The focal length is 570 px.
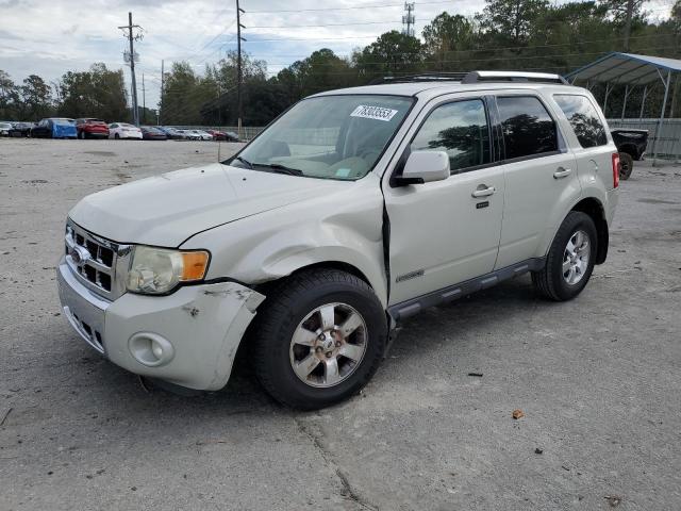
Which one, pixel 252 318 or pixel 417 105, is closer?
pixel 252 318

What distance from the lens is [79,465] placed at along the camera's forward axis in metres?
2.68

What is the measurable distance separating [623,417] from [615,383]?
437 mm

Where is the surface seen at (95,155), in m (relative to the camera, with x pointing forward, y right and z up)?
(20.45, -8.76, 3.55)

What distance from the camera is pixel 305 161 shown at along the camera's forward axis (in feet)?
12.5

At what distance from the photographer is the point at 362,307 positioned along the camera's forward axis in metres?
3.20

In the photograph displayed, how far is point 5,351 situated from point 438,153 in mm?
3147

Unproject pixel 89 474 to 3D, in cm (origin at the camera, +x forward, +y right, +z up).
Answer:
(261, -114, -100)

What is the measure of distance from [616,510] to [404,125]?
7.73ft

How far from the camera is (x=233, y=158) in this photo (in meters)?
4.33

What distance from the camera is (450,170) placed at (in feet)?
12.4

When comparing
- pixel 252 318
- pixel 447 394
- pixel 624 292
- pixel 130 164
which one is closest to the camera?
pixel 252 318

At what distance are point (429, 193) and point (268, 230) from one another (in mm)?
1162

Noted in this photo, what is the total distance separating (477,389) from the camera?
348 cm

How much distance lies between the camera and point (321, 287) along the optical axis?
3.02 metres

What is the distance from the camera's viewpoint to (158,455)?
2.78 metres

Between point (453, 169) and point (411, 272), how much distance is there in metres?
0.78

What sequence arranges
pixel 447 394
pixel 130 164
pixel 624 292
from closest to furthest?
pixel 447 394
pixel 624 292
pixel 130 164

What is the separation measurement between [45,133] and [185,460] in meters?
43.7

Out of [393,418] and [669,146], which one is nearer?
[393,418]

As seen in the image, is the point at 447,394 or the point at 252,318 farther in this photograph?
the point at 447,394

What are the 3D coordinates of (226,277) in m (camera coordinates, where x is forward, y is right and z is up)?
(2.79, -0.56, -0.11)

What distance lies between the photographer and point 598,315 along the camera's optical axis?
4746mm
